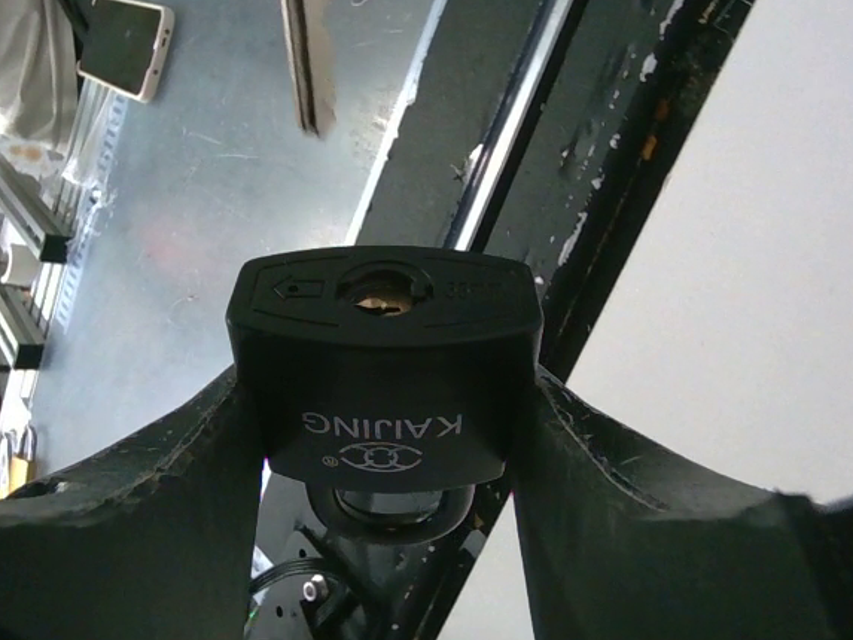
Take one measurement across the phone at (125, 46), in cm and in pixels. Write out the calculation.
Real size ≈ 7.9 cm
Endpoints: (116, 90), (135, 1)
Size in pixels = sqrt((135 - 116)^2 + (90 - 1)^2) = 91 px
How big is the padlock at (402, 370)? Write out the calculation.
Real size ≈ 5.5 cm
Endpoints: (237, 370), (535, 370)
Size in pixels = 535 - 237 = 298 px
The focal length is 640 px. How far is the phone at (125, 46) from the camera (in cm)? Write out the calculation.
Distance from the camera = focal length * real size / size in pixels = 640 * 7.9 / 91 = 55.6 cm
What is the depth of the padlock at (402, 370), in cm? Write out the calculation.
Distance from the camera = focal length * real size / size in pixels = 640 * 5.5 / 298 = 11.8 cm
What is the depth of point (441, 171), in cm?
31.4
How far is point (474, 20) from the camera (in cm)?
30.9
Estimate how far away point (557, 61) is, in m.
0.281
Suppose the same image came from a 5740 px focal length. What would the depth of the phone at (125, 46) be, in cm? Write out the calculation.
Distance from the camera = focal length * real size / size in pixels = 5740 * 7.9 / 91 = 498.3 cm
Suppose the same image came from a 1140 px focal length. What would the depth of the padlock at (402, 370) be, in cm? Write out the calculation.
Distance from the camera = focal length * real size / size in pixels = 1140 * 5.5 / 298 = 21.0 cm
